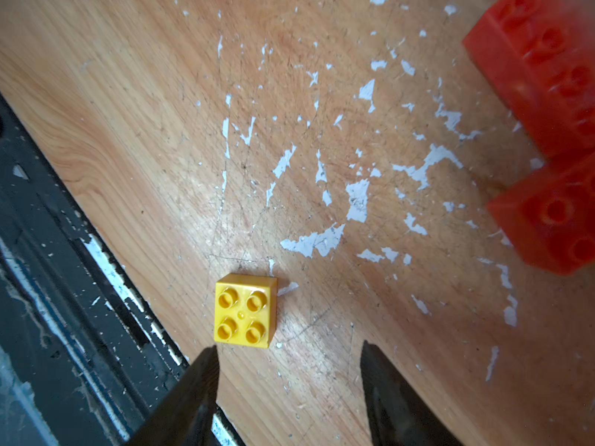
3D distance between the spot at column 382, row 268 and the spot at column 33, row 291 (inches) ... 10
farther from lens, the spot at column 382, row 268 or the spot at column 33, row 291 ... spot at column 33, row 291
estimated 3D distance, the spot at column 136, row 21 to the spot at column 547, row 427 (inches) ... 13
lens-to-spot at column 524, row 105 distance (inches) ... 4
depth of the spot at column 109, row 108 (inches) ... 7
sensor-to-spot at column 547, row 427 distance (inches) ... 5
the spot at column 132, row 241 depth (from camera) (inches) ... 7
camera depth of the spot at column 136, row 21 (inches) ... 6
